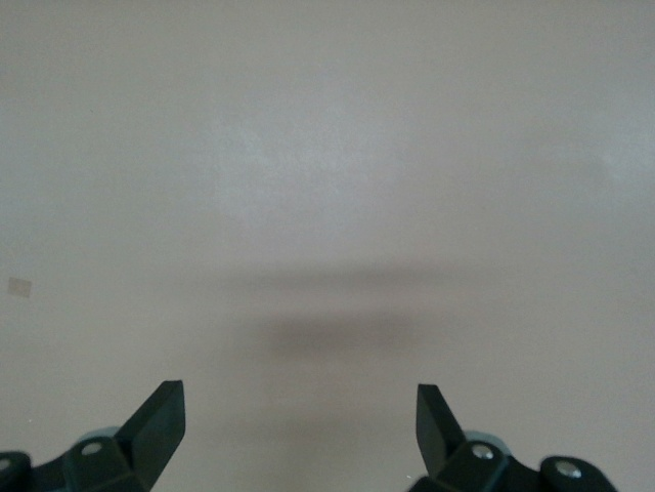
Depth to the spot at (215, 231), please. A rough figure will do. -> 54 centimetres.
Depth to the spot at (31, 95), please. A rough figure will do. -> 51 centimetres.
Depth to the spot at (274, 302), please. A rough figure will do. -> 56 centimetres.
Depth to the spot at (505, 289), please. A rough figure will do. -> 57 centimetres.
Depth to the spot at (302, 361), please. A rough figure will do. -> 57 centimetres.
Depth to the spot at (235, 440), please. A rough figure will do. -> 58 centimetres.
